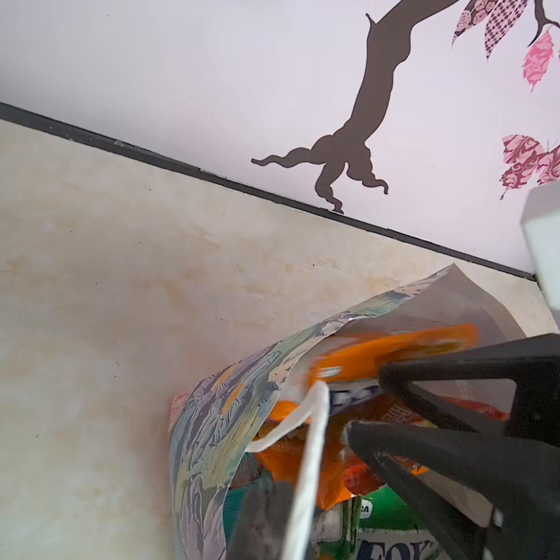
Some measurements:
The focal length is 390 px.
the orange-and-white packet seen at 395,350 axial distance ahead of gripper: 12 cm.
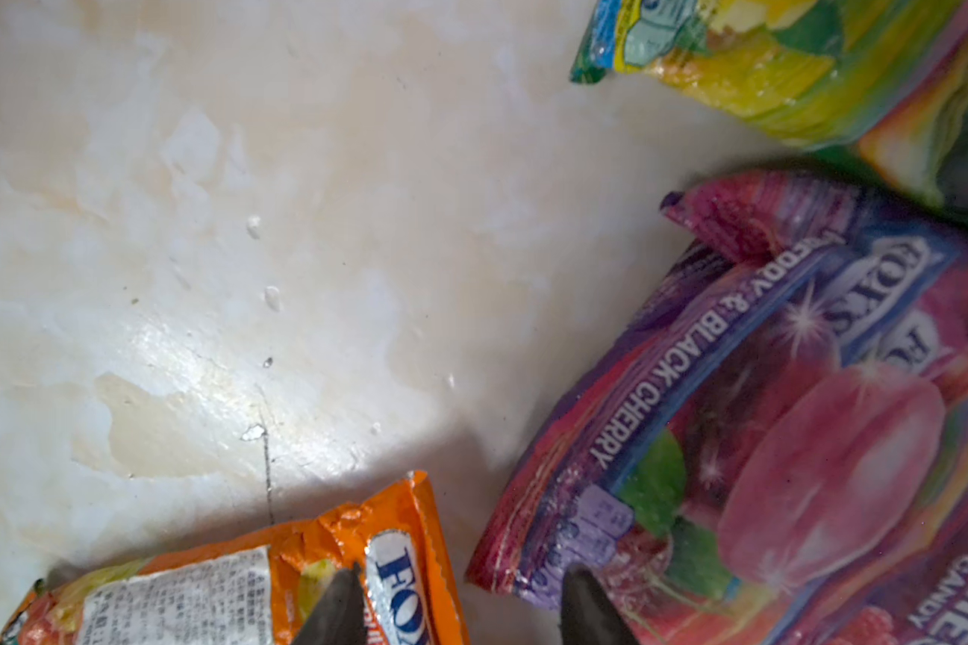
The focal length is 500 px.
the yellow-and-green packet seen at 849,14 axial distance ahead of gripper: 4 cm.
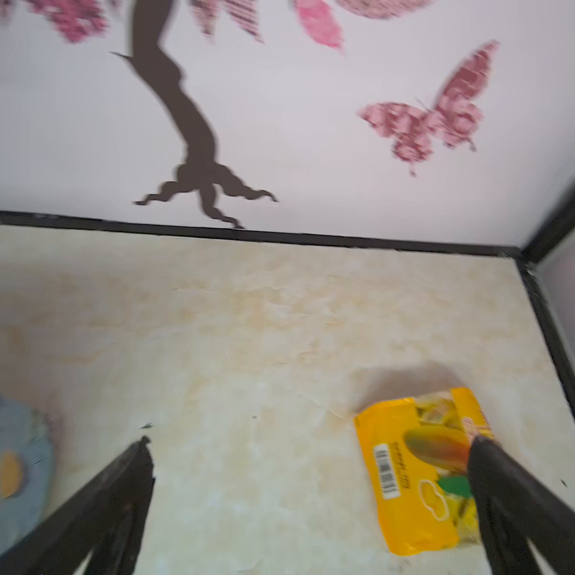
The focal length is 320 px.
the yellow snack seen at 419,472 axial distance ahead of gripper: 15 cm.
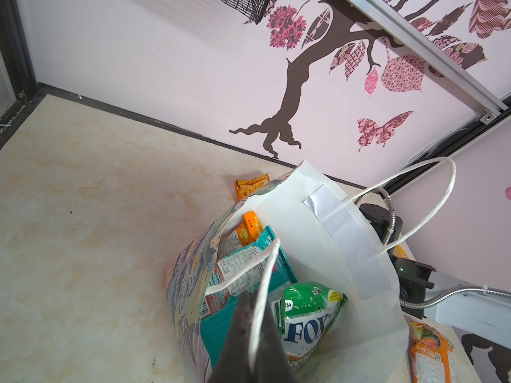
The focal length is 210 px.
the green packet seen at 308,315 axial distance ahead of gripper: 7 cm.
